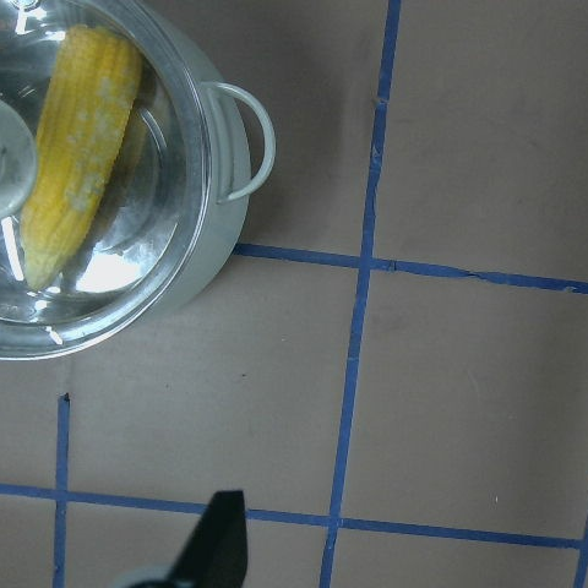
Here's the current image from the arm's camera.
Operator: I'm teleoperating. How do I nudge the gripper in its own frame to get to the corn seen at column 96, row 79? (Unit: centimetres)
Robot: 19.2 cm left / 17.3 cm up / 22.8 cm forward.
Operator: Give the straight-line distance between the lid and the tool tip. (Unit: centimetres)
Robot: ~35.8 cm.
